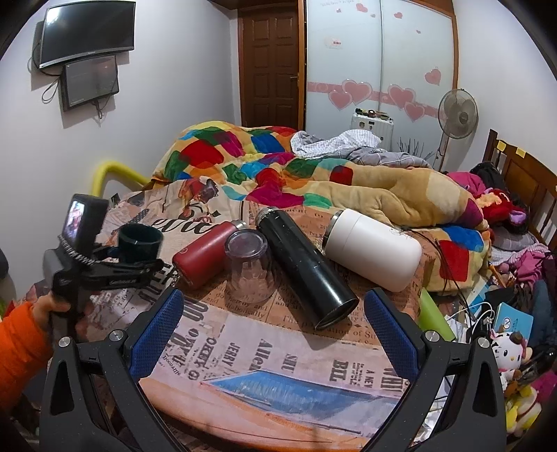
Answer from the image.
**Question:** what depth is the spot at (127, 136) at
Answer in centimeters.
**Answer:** about 116.2cm

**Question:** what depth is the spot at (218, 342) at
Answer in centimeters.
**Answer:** about 24.3cm

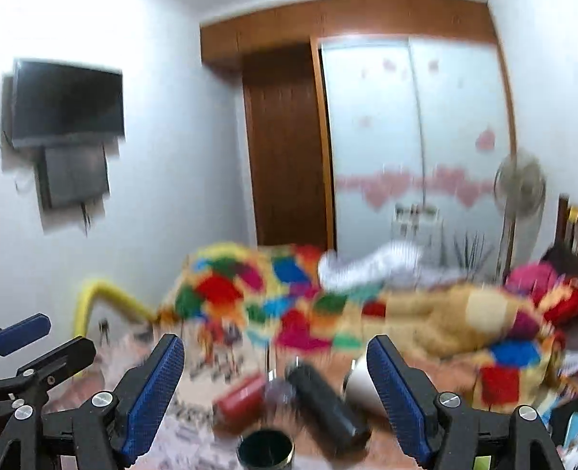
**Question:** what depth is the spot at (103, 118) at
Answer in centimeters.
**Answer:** about 129.3cm

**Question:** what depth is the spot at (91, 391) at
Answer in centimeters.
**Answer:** about 56.1cm

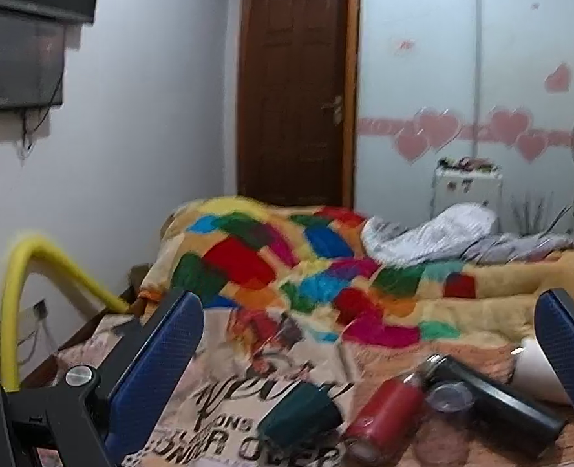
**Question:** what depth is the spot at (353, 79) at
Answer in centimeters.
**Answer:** about 212.0cm

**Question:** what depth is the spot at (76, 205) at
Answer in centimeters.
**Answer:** about 146.9cm

